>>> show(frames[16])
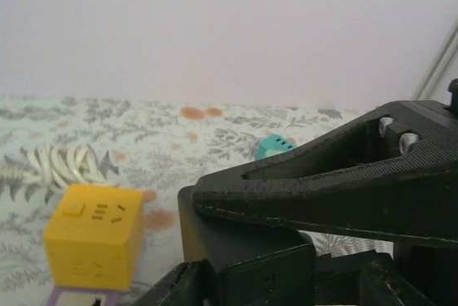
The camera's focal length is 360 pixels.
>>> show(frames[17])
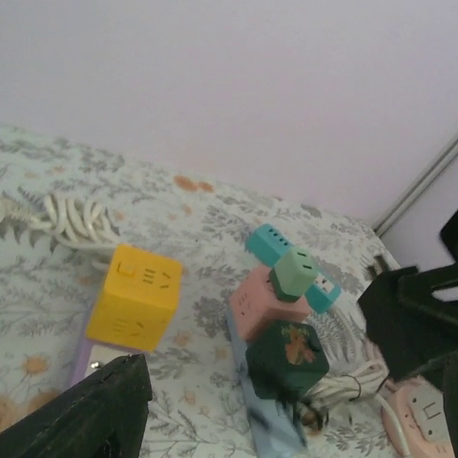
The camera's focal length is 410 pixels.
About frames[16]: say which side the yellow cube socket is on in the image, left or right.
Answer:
left
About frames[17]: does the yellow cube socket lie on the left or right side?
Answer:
left
